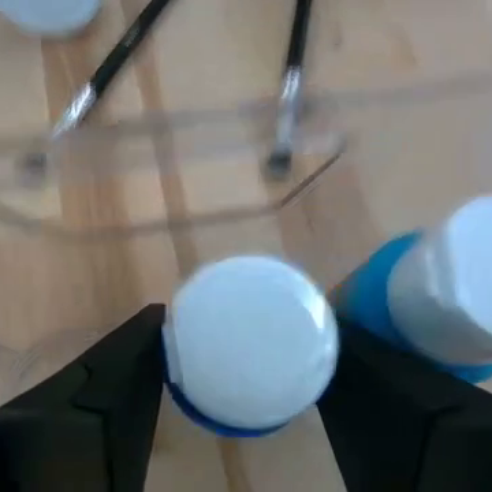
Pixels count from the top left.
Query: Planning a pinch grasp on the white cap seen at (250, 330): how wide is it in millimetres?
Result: 29 mm
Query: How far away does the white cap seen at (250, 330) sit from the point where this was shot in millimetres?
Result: 74 mm
